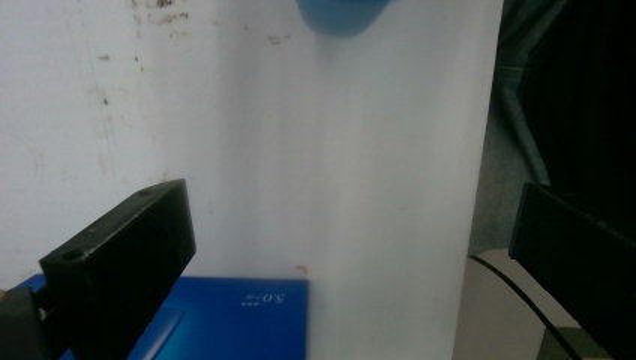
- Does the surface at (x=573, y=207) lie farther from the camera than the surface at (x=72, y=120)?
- No.
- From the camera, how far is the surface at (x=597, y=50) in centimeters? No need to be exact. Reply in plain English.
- Approximately 28 cm.
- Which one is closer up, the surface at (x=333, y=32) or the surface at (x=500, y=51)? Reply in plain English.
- The surface at (x=333, y=32), by the look of it.
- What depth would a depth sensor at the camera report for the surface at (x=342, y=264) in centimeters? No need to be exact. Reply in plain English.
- The depth is 29 cm.
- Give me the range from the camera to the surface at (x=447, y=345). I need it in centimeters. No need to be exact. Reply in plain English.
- Around 31 cm.
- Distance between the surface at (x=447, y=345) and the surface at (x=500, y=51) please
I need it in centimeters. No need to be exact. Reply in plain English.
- It's about 31 cm.
